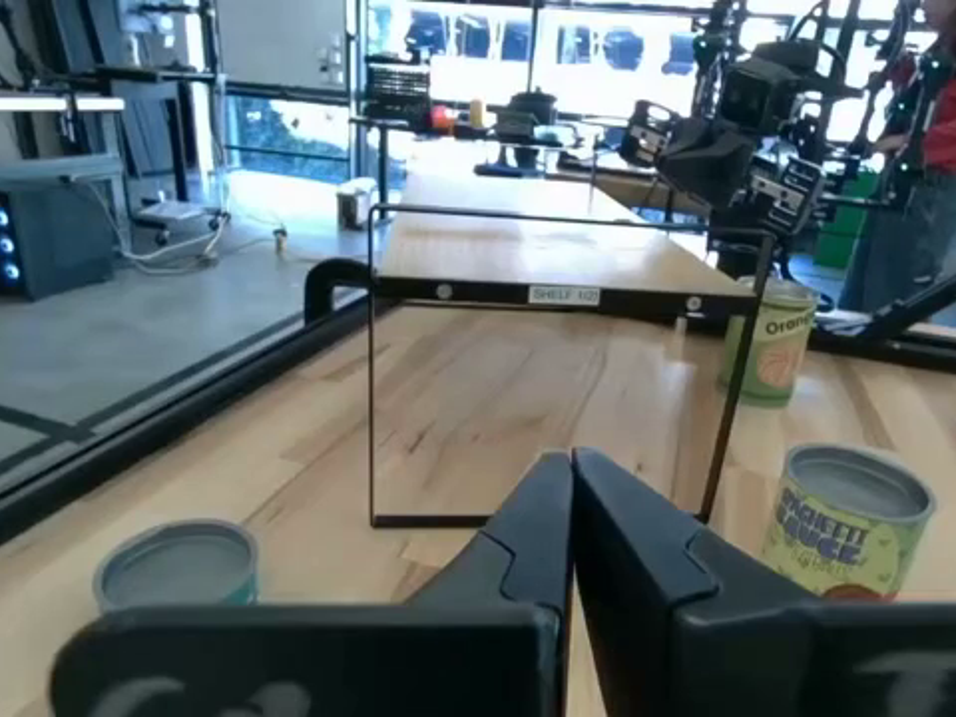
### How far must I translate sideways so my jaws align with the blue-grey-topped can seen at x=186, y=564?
15.6cm left

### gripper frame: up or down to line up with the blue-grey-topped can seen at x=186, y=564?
down

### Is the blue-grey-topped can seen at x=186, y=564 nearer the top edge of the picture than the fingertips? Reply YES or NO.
NO

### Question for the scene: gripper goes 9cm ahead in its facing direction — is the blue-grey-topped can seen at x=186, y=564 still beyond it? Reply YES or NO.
YES

